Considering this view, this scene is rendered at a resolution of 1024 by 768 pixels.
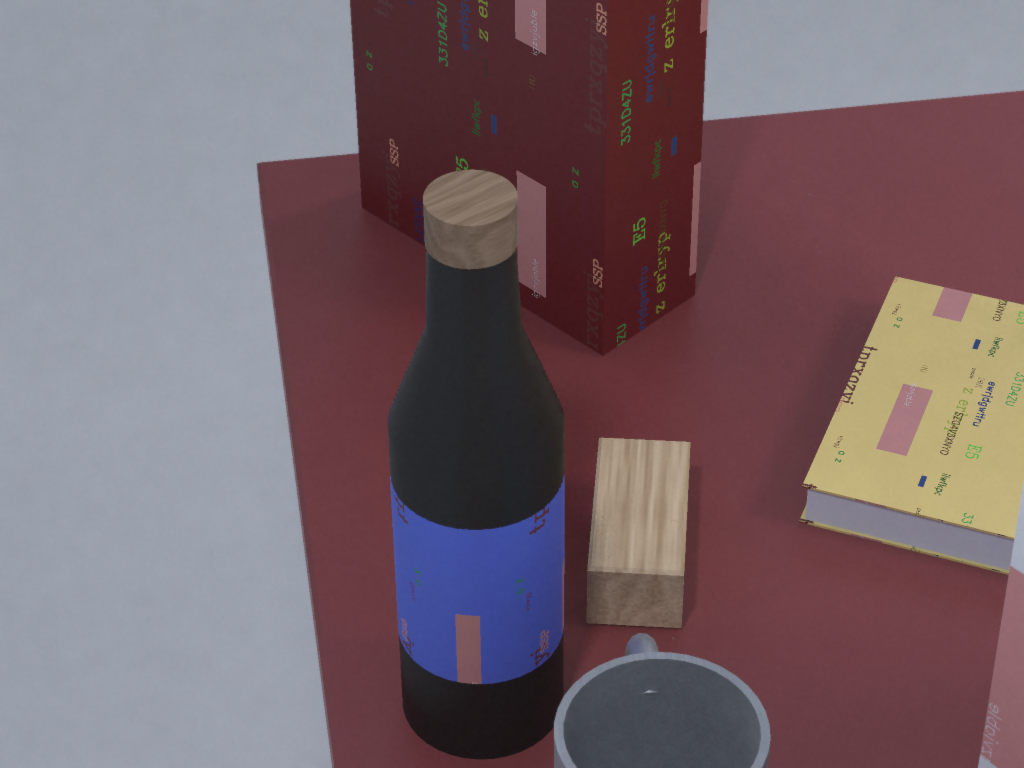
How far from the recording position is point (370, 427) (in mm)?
1090

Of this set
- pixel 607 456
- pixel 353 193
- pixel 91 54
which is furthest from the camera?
pixel 91 54

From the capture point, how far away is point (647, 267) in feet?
3.660

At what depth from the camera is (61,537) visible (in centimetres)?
217.6

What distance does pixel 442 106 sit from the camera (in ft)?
3.677

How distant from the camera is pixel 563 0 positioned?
1.027m

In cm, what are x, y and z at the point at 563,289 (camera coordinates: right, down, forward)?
(2.2, -4.1, 112.0)

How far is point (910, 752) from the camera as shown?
950 millimetres

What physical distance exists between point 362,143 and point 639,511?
0.864ft

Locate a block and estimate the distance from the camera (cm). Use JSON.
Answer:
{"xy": [638, 533], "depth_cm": 99.5}

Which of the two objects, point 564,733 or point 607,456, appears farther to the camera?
point 607,456

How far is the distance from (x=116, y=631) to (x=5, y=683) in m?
0.098

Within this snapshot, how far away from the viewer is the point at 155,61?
8.931 ft

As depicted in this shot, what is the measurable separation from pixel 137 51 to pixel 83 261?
36.0cm

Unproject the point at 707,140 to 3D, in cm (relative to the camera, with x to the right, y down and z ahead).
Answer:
(9.3, -11.6, 124.5)

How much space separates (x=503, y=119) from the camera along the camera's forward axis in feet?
3.587

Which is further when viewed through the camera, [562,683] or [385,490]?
[385,490]

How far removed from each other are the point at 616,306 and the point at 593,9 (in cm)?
14.9
